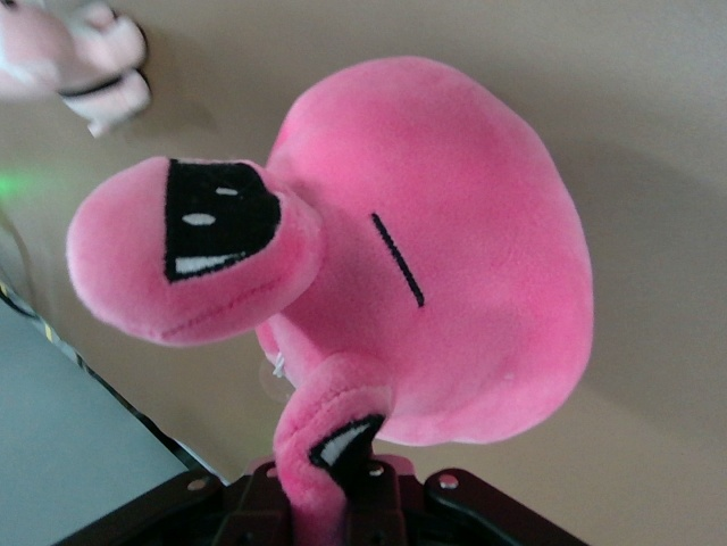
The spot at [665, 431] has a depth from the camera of 0.355 meters.
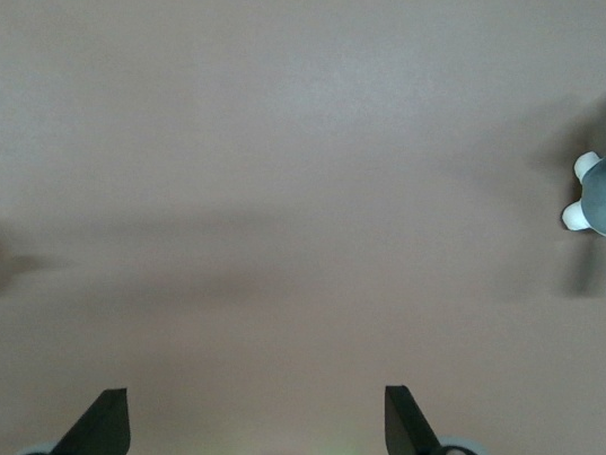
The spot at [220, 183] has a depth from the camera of 0.627 meters.
